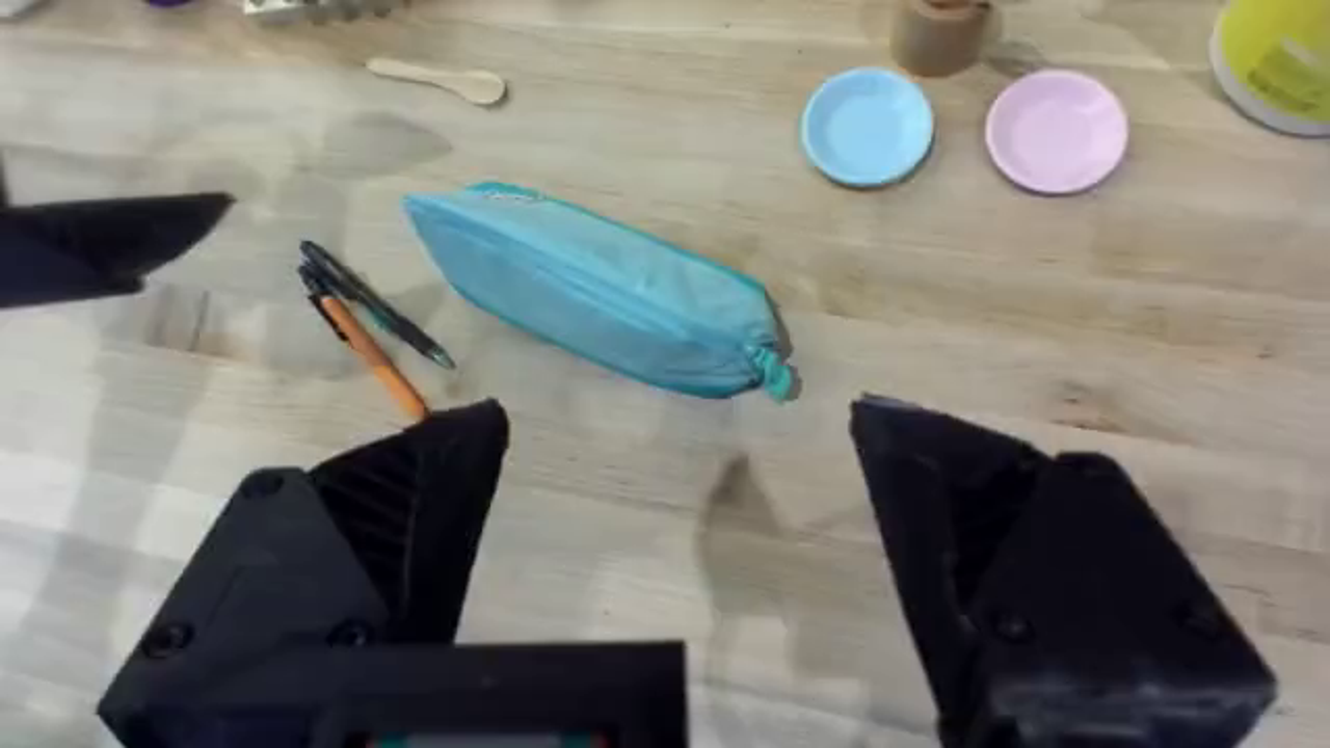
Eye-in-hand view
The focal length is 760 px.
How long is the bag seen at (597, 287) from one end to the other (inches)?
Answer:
About 9.0 in
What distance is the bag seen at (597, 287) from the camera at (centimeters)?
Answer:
About 39.4 cm
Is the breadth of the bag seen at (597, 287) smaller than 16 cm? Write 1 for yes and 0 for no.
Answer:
1
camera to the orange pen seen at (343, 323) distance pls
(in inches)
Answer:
About 20.1 in
